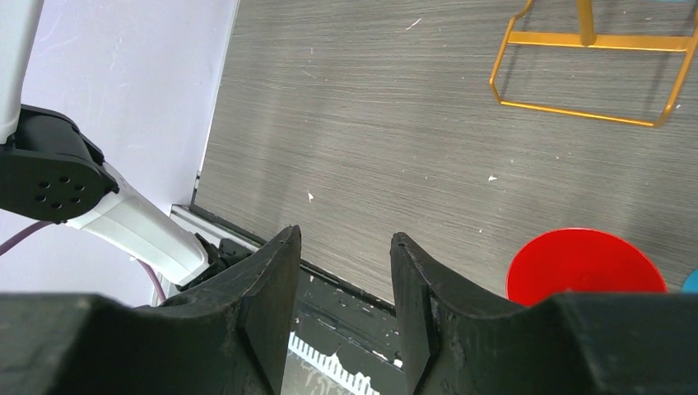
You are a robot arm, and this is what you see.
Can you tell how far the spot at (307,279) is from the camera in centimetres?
55.9 cm
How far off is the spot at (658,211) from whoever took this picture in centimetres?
32.2 cm
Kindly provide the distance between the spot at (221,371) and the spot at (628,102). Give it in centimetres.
42.2 cm
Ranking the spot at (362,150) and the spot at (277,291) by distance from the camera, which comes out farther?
The spot at (362,150)
